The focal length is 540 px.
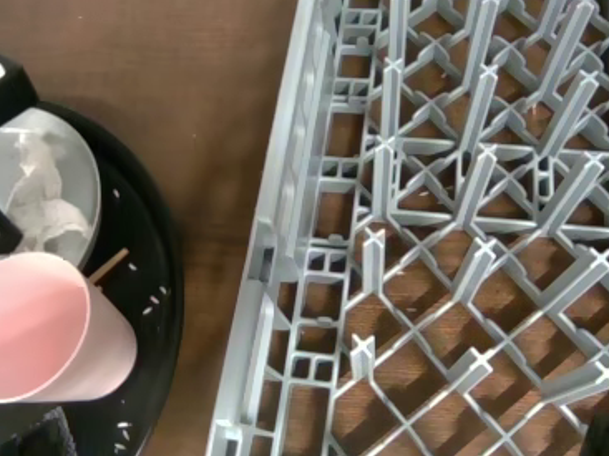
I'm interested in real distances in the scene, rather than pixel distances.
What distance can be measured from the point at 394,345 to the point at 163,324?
147mm

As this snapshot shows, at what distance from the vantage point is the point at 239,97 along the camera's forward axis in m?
0.43

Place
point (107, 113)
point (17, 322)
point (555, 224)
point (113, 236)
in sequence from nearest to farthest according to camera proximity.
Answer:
point (17, 322)
point (555, 224)
point (113, 236)
point (107, 113)

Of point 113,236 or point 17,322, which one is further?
point 113,236

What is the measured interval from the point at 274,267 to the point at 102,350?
10.4cm

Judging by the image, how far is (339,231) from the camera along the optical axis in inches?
14.26

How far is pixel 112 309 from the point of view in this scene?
31.2 cm

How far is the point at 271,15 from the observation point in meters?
0.46

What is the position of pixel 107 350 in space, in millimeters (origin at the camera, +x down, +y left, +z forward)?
(67, 108, 297)

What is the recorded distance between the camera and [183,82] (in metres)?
0.44

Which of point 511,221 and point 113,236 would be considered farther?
point 113,236

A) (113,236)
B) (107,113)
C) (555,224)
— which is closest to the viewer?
(555,224)

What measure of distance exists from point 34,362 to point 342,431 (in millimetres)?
176

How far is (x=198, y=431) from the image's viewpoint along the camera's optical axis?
0.33m

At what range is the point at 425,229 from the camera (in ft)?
1.17

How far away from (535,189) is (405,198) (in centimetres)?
8.5

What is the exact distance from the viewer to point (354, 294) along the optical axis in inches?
13.38

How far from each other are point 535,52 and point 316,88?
18.2 centimetres

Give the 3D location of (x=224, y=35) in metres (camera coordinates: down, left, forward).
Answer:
(-0.162, 0.066, 0.458)

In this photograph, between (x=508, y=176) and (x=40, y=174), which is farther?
(x=40, y=174)

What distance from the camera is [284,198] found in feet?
0.95

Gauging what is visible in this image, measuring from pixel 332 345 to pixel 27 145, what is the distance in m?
0.28

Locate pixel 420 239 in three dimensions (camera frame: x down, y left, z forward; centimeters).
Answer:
(0.8, -7.7, 35.4)
